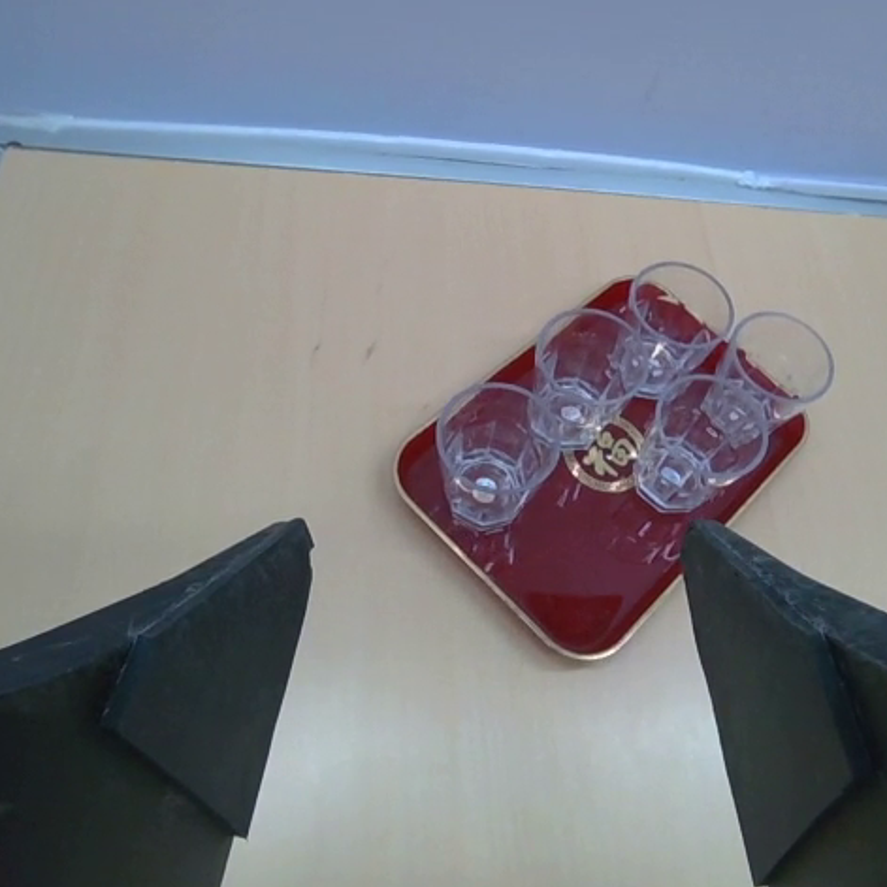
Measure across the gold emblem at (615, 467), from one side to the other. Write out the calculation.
True size ≈ 3.9 cm
Edges: (595, 437), (630, 488)
Size in pixels = √((630 − 595)² + (488 − 437)²) = 62 px
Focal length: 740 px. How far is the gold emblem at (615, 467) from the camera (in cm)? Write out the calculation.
Distance from the camera = focal length × true size ÷ size in pixels = 740 × 3.9 ÷ 62 = 46.5 cm
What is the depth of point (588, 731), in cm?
38.2
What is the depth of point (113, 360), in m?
0.44
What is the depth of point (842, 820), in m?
0.08
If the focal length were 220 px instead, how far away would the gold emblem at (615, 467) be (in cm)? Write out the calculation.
Distance from the camera = focal length × true size ÷ size in pixels = 220 × 3.9 ÷ 62 = 13.8 cm
